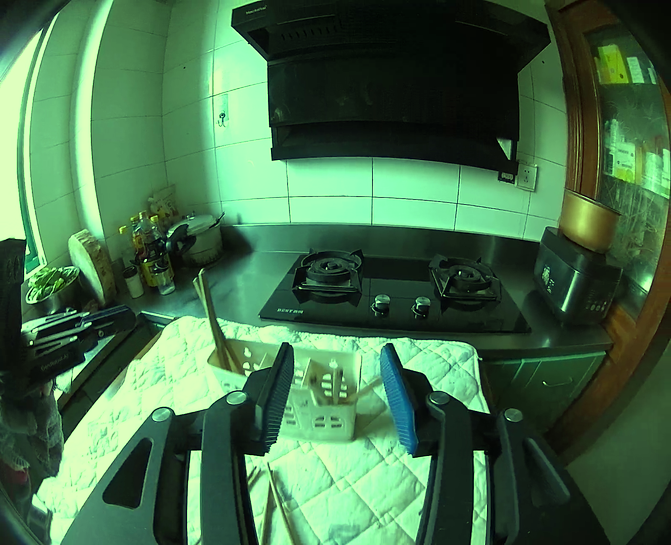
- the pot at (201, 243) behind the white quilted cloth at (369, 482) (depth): 25.6 inches
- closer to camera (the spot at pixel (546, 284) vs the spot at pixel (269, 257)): the spot at pixel (546, 284)
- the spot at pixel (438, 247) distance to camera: 37.2 inches
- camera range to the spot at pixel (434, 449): 2.5 inches
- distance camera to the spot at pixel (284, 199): 39.0 inches
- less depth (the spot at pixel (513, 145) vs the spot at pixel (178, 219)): the spot at pixel (513, 145)
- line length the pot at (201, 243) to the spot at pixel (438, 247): 36.6 inches
